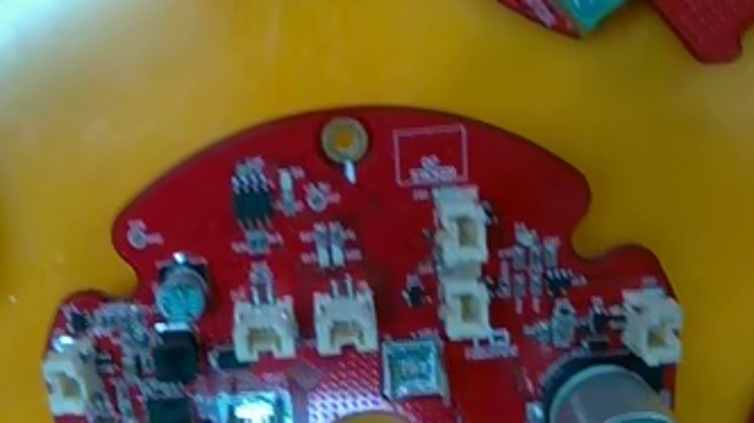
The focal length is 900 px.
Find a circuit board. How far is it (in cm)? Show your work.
Pixel: (296, 280)
Opposite edges: (48, 382), (673, 382)
Size in the image = 673 - 48 = 625 px
Physical size ≈ 8.9 cm
Distance from the camera = focal length · physical size / size in the image = 900 · 8.9 / 625 = 12.8 cm
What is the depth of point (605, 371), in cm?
12.6
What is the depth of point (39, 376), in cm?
14.1
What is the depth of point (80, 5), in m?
0.131
